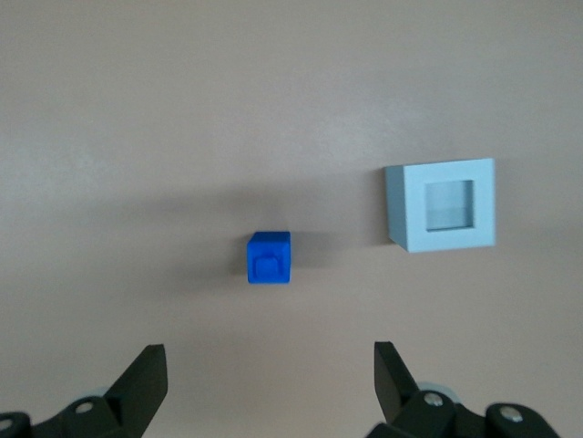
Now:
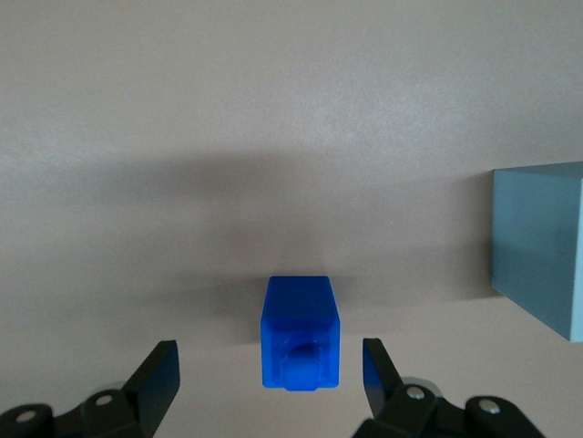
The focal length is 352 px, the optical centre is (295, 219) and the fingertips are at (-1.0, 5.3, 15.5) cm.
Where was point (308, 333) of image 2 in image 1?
[271, 248]
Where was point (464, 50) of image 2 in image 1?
[363, 99]
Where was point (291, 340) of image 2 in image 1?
[262, 254]
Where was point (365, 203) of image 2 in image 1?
[310, 187]
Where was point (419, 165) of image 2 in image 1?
[341, 164]
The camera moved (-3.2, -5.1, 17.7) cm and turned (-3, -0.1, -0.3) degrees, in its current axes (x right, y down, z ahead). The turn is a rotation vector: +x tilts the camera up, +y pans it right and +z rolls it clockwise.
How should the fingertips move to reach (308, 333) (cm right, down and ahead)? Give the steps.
Same point in image 1: (271, 248)
Lens distortion: small
With the camera's turn undone = (271, 248) rotated by (3, 0.1, 0.3) degrees = (272, 229)
Disparity in y = 229 - 333 = -104 px
Pixels from centre = 229 - 219 = 10 px
Depth = (focal length × move down - pixels from centre × move ahead) / disparity = (352 × (-5.1) - 10 × 17.7) / (-104) = (-1795.2 - 177) / (-104) = -1972.2 / (-104) = 19.0 cm
Right of the camera = (x - centre x) × depth / focal length = (308 - 295) × 19.0 / 352 = 0.7 cm
Down from the camera = (y - centre y) × depth / focal length = (333 - 219) × 19.0 / 352 = 6.2 cm
Offset = (right, down, depth) - fingertips = (0.7, 6.2, 19.0) - (-1.0, 5.3, 15.5) = (1.7, 0.9, 3.5) cm
Between the fingers? no
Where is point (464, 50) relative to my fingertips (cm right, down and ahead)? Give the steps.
Same point in image 1: (363, 99)
Lens distortion: small
With the camera's turn undone = (363, 99) rotated by (3, 0.1, 0.3) degrees = (366, 78)
Disparity in x = 366 - 464 = -98 px
Pixels from centre = 366 - 295 = 71 px
Depth = (focal length × move right - pixels from centre × move ahead) / disparity = (352 × (-3.2) - 71 × 17.7) / (-98) = (-1126.4 - 1256.7) / (-98) = -2383.1 / (-98) = 24.3 cm
Right of the camera = (x - centre x) × depth / focal length = (464 - 295) × 24.3 / 352 = 11.7 cm
Down from the camera = (y - centre y) × depth / focal length = (50 - 219) × 24.3 / 352 = -11.7 cm
Offset = (right, down, depth) - fingertips = (11.7, -11.7, 24.3) - (-1.0, 5.3, 15.5) = (12.7, -17.0, 8.8) cm
Between the fingers? no
